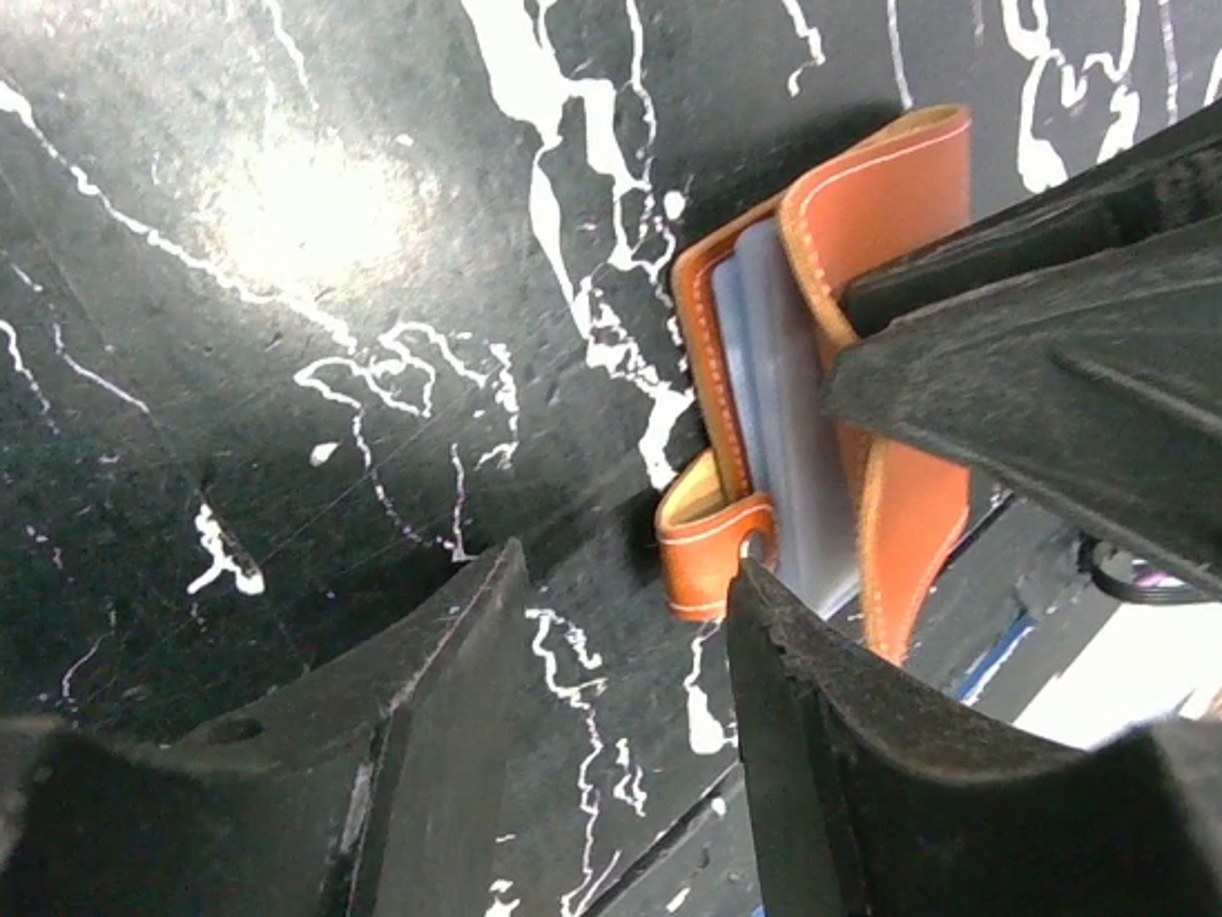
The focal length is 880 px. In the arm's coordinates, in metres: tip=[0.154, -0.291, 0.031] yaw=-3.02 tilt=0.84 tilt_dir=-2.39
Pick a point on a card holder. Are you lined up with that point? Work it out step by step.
Card holder: at (895, 195)
Going straight down, the gripper lands at: (566, 536)
Error right in the picture ≈ 0.064 m
Error up in the picture ≈ 0.057 m
Picture right, in the arm's axes = (cos(yaw), sin(yaw)) = (cos(-3.02), sin(-3.02)) = (-0.993, -0.121)
Picture up, in the arm's axes = (-sin(yaw), cos(yaw)) = (0.121, -0.993)
Move = error right × picture right + error up × picture up = 0.064 × (-0.993, -0.121) + 0.057 × (0.121, -0.993) = (-0.057, -0.064) m
Target = tip + move = (0.154, -0.291) + (-0.057, -0.064) = (0.097, -0.355) m
Distance to move = √((-0.057)² + (-0.064)²) = 0.086 m
Lined up (within 0.02 m)? 0.086 ≥ 0.02, so no
